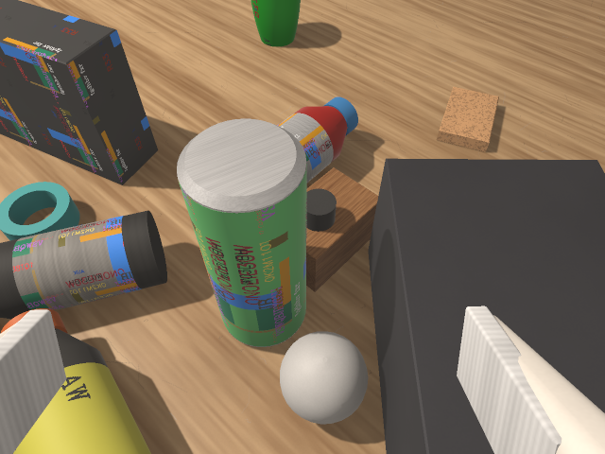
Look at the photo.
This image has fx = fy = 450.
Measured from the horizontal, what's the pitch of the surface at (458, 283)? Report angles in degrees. Roughly 0°
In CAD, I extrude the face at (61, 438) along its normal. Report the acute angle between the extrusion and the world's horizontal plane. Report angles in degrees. Roughly 89°
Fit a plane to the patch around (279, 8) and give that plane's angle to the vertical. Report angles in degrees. Roughly 3°
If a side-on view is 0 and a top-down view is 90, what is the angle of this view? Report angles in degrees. Roughly 52°
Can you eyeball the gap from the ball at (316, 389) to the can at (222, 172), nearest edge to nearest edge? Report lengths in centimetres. Roughly 1.2 centimetres
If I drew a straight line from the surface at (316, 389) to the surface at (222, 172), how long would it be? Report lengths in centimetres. Roughly 11.3 centimetres
